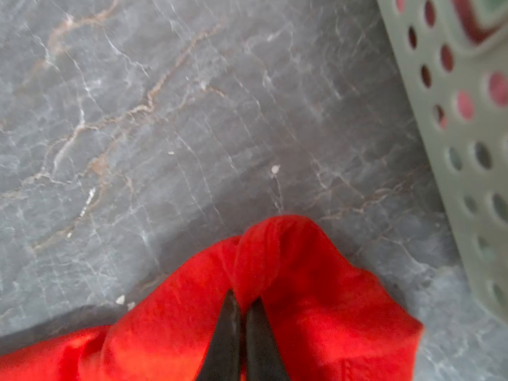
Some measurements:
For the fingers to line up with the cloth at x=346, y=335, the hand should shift forty-one millimetres right.
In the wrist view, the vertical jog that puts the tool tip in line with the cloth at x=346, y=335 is sixteen millimetres down.
